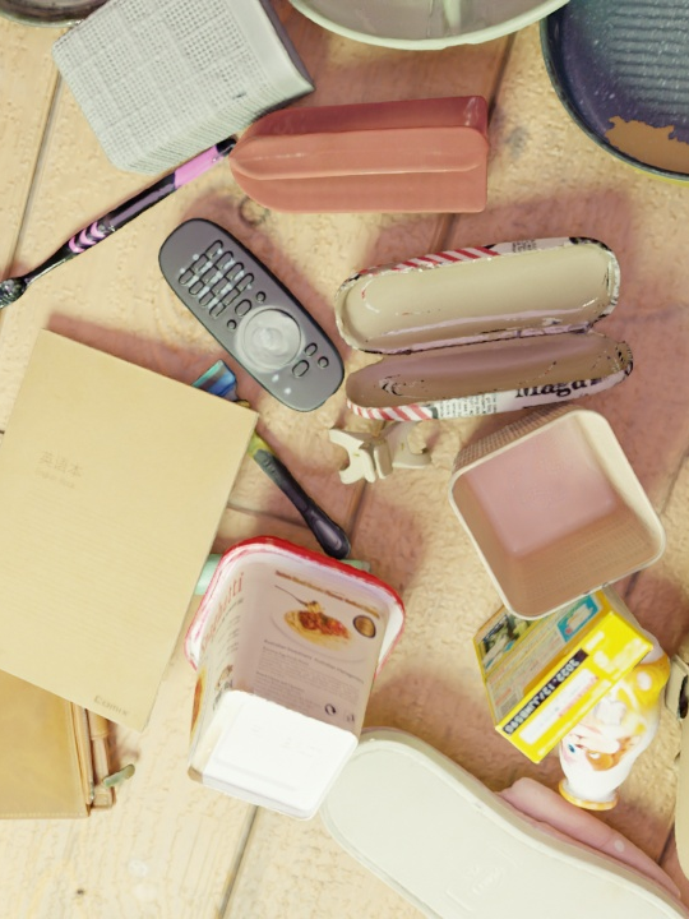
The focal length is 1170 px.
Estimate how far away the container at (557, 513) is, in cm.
65.5
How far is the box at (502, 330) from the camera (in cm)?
65.9
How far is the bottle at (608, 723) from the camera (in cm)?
69.6
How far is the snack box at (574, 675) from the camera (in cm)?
65.3
